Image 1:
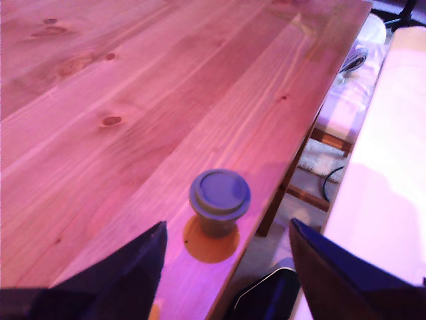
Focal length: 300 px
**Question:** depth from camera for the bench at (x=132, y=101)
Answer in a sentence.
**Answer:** The bench at (x=132, y=101) is at a depth of 10.9 inches.

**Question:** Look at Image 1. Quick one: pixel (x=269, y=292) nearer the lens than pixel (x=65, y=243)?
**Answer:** nope

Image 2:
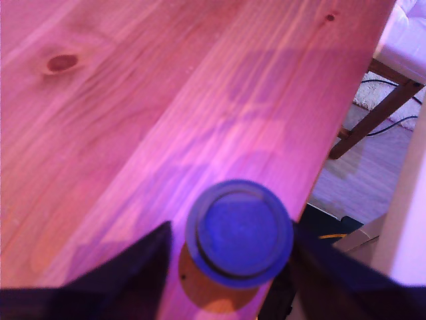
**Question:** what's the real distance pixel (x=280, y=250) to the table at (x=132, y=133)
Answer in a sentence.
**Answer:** The segment joining pixel (x=280, y=250) and the table at (x=132, y=133) has a length of 3.7 inches.

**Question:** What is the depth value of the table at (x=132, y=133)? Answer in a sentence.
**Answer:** In camera coordinates, the table at (x=132, y=133) has a depth of 6.0 inches.

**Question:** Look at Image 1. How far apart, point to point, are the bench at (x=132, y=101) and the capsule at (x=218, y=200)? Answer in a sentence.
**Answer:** The segment joining the bench at (x=132, y=101) and the capsule at (x=218, y=200) has a length of 6.0 inches.

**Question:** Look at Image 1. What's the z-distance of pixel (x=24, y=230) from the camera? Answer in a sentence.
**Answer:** The distance from the camera to pixel (x=24, y=230) is 7.5 inches.

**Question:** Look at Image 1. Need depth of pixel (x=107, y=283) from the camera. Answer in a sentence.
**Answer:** Pixel (x=107, y=283) is at a depth of 3.3 inches.

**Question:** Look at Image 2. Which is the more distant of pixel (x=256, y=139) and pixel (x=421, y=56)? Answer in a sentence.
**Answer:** Of pixel (x=256, y=139) and pixel (x=421, y=56), the one with the larger depth is pixel (x=421, y=56).

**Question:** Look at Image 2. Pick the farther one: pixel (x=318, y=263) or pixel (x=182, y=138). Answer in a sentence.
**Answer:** Between pixel (x=318, y=263) and pixel (x=182, y=138), the greater distance from the camera belongs to pixel (x=182, y=138).

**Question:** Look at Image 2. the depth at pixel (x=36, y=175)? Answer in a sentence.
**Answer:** Pixel (x=36, y=175) is at a depth of 5.5 inches.

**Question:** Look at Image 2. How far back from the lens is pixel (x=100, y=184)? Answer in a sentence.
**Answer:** The z-distance from the camera to pixel (x=100, y=184) is 5.5 inches.

